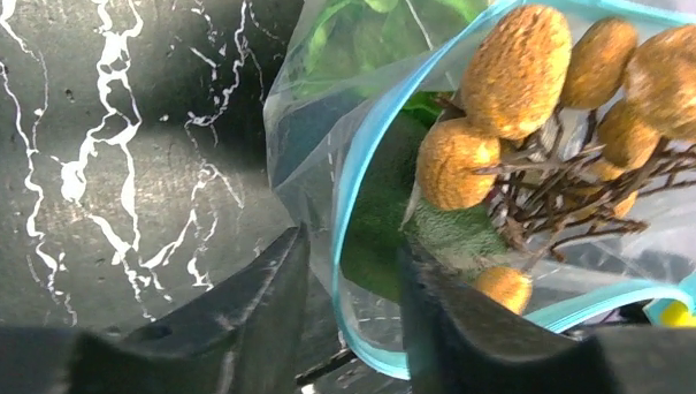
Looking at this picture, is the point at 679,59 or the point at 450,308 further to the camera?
the point at 679,59

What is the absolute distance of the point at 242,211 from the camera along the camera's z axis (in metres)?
0.322

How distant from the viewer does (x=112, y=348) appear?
0.122 feet

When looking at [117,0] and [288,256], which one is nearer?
[288,256]

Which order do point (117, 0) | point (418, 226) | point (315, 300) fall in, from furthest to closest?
1. point (315, 300)
2. point (117, 0)
3. point (418, 226)

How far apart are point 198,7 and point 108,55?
2.22 inches

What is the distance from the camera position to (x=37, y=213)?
25.2cm

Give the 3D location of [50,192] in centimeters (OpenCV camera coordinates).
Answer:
(-15.1, -0.2, 25.3)

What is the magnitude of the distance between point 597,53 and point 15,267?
27.4cm

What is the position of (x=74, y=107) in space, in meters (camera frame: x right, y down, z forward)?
(-0.139, -0.045, 0.251)

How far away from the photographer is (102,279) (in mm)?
279

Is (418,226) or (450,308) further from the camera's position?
(418,226)

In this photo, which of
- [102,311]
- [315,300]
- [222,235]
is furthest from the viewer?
[315,300]

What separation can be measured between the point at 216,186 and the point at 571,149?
0.218m

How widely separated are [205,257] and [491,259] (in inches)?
8.04

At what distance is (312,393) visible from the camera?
15.62 inches

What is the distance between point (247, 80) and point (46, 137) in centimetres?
11.4

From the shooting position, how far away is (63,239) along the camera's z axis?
26.2cm

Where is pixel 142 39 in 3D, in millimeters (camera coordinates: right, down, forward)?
(-110, -84, 263)

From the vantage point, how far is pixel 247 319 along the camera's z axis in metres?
0.080

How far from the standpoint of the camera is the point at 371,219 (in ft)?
0.542

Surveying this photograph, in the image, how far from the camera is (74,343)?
0.109ft

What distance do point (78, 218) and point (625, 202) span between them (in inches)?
10.01
